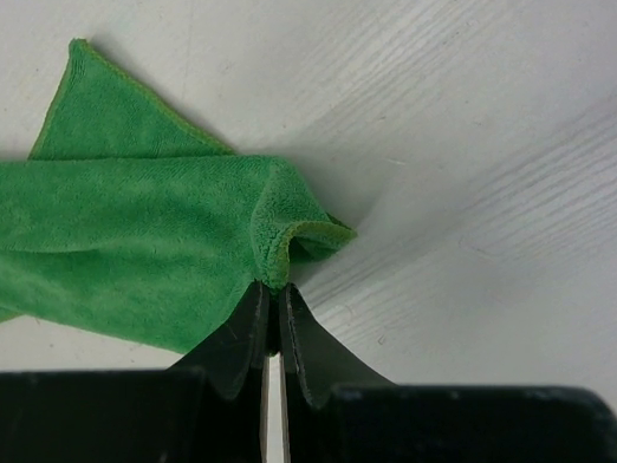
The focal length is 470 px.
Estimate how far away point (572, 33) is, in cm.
16.8
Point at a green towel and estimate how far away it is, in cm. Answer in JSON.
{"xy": [131, 230], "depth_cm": 24.1}
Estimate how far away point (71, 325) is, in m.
0.286
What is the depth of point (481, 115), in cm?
18.6
